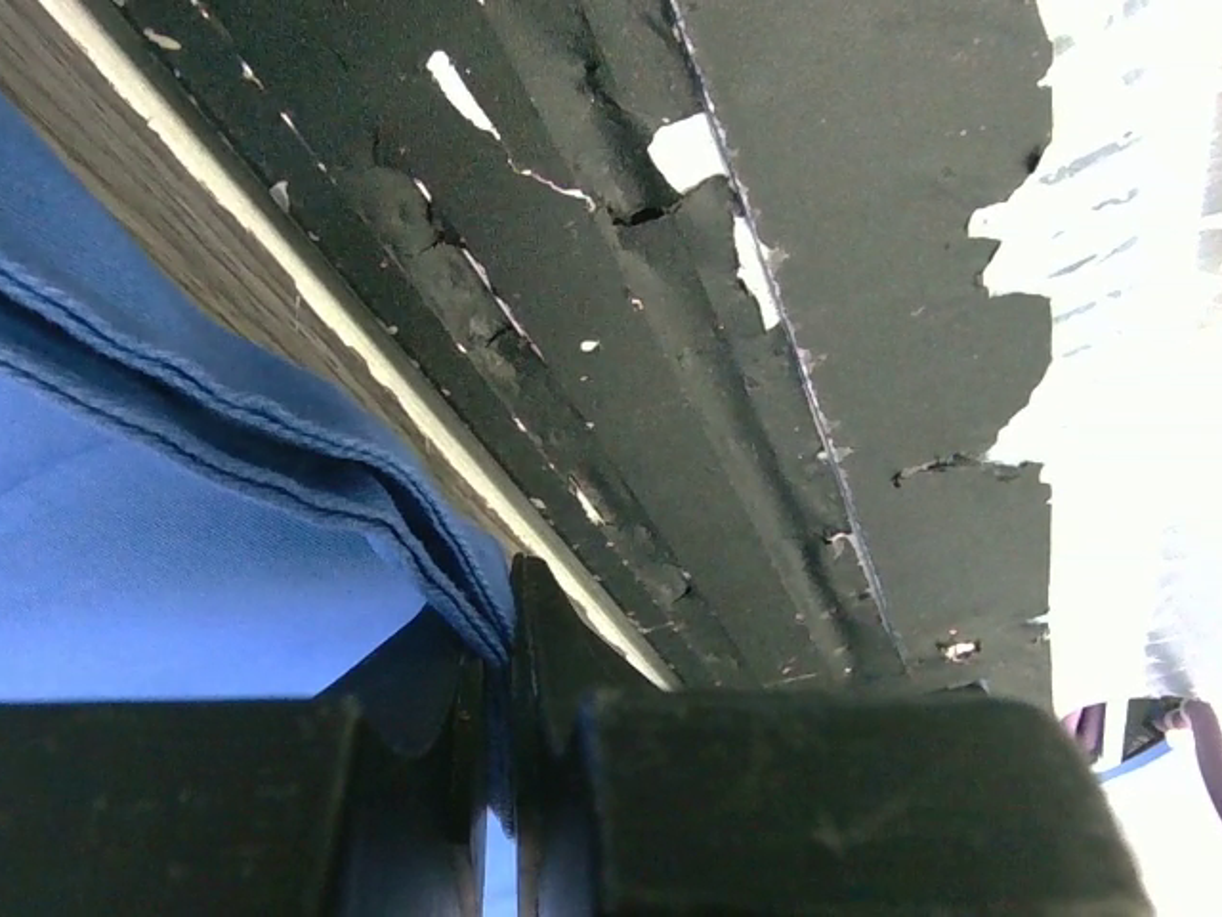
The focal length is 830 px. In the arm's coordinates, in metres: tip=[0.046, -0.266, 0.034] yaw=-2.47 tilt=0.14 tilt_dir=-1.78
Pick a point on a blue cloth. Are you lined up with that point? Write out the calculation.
Blue cloth: at (50, 505)
Going straight down, the gripper lands at: (487, 471)
Error right in the picture: about -0.076 m
Error up in the picture: about 0.013 m (as if seen from straight overhead; perspective puts the point's pixel below the landing spot)
Picture right, in the arm's axes = (cos(yaw), sin(yaw)) = (cos(-2.47), sin(-2.47)) = (-0.783, -0.622)
Picture up, in the arm's axes = (-sin(yaw), cos(yaw)) = (0.622, -0.783)
Move = error right * picture right + error up * picture up = -0.076 * (-0.783, -0.622) + 0.013 * (0.622, -0.783) = (0.068, 0.037) m
Goal = tip + move = (0.046, -0.266) + (0.068, 0.037) = (0.114, -0.229) m
Distance to move = sqrt(0.068^2 + 0.037^2) = 0.077 m
Lined up (within 0.02 m)? 0.077 >= 0.02, so no
